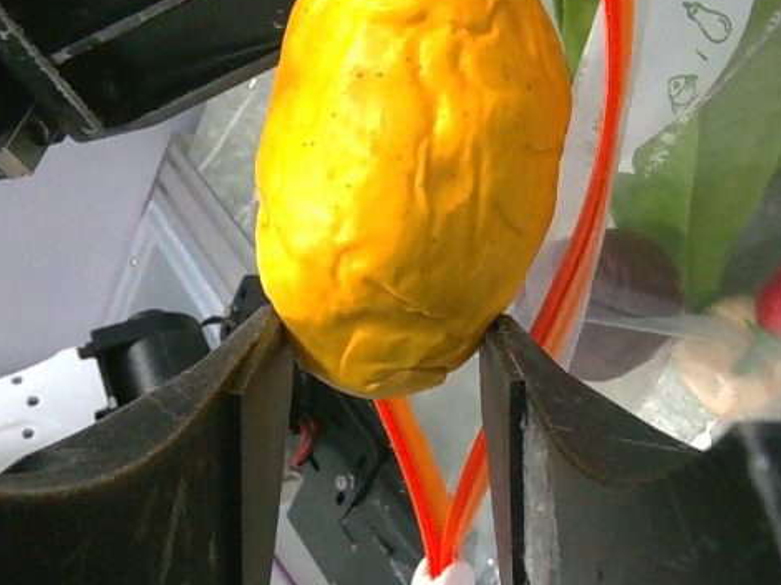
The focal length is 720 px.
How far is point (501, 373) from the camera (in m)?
0.11
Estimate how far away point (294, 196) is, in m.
0.12
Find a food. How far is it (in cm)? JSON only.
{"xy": [418, 116], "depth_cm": 11.5}
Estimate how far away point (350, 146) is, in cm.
11.6
